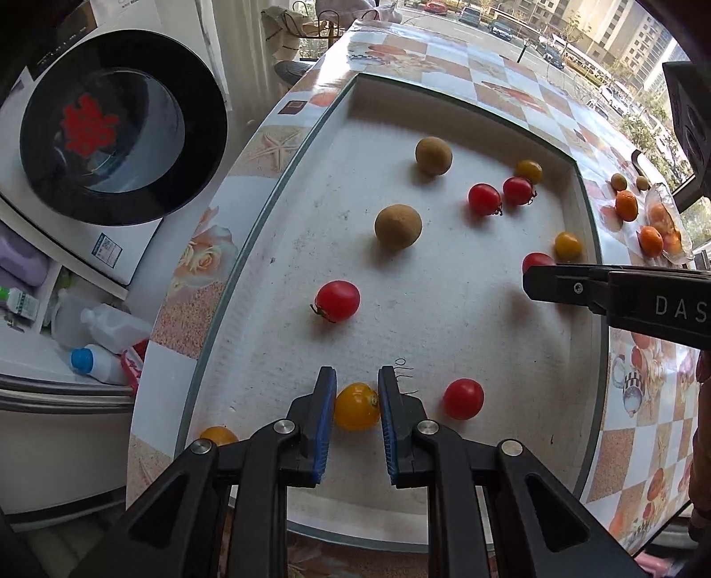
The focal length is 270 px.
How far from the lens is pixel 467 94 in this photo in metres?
0.23

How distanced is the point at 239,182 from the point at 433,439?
191 millimetres

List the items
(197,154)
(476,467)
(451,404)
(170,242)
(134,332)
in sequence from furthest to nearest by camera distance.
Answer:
(170,242) → (134,332) → (197,154) → (451,404) → (476,467)

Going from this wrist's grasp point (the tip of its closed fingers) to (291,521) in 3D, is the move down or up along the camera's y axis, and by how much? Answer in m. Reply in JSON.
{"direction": "down", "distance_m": 0.056}

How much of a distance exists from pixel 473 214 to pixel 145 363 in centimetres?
23.2

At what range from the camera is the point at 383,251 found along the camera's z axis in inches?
6.00

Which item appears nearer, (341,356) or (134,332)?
(341,356)

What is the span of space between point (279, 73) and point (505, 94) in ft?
2.59

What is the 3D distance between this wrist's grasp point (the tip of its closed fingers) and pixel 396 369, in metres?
0.02

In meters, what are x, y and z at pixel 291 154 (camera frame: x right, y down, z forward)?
(-0.050, -0.111, 0.177)

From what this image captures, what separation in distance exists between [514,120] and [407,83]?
0.497ft

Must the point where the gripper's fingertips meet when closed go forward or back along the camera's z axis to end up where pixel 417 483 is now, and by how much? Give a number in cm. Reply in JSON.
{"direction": "back", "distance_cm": 6.7}

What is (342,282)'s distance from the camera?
0.428 ft

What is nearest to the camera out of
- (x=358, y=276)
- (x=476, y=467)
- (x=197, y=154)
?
(x=476, y=467)

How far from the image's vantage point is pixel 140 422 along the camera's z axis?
116 millimetres

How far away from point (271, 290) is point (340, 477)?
10.4 centimetres

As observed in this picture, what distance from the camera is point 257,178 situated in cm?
16.9

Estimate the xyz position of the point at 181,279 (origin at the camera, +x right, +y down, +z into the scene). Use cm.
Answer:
(-11.0, -1.5, 14.5)

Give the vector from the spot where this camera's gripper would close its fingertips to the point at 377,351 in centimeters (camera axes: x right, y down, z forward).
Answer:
(1.0, -1.1, 0.5)

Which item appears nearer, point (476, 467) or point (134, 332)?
point (476, 467)

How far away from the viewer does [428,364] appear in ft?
0.45

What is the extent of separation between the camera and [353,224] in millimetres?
157

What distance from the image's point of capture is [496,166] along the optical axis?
18.6 cm

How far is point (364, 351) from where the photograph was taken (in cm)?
13.6

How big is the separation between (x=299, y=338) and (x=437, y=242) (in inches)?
3.81

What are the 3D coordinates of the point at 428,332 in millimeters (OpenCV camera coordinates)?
(37, 15, 140)

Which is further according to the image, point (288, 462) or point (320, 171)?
point (320, 171)
